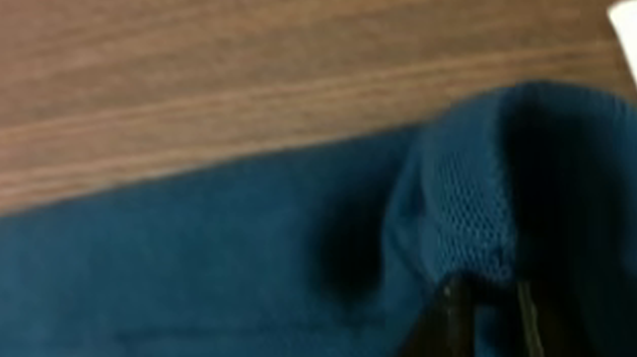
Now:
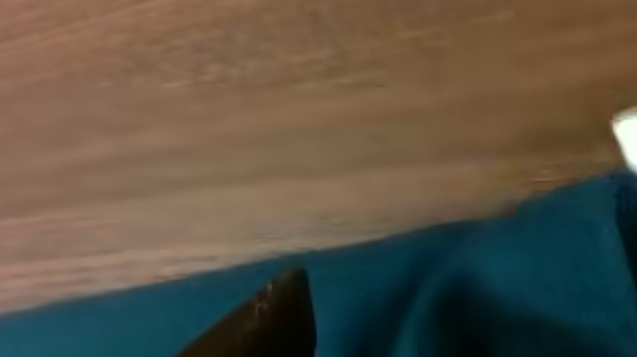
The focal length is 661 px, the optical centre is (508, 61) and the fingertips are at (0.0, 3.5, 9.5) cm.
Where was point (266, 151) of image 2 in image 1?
[255, 53]
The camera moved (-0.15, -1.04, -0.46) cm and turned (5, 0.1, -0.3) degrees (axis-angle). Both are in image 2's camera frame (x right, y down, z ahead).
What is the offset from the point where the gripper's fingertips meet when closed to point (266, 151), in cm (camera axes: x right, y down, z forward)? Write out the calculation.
In image 1: (255, 53)
Lens distortion: small
Corrected for the turn = (255, 53) rotated by (-5, -0.1, 0.3) degrees = (253, 109)
Parallax in y = 109 − 151 = -42 px
Pixels from centre = 109 − 61 = 48 px
Depth = (focal length × move down − pixels from centre × move ahead) / parallax = (661 × (-1.04) − 48 × (-0.46)) / (-42) = (-687.44 − (-22.08)) / (-42) = -665.36 / (-42) = 15.8 cm
Right of the camera = (x − centre x) × depth / focal length = (266 − 508) × 15.8 / 661 = -5.8 cm
Down from the camera = (y − centre y) × depth / focal length = (151 − 61) × 15.8 / 661 = 2.2 cm
Offset = (right, down, depth) − fingertips = (-5.8, 2.2, 15.8) − (0.0, 3.5, 9.5) = (-5.8, -1.3, 6.3) cm
Is that point where the fingertips would close? no
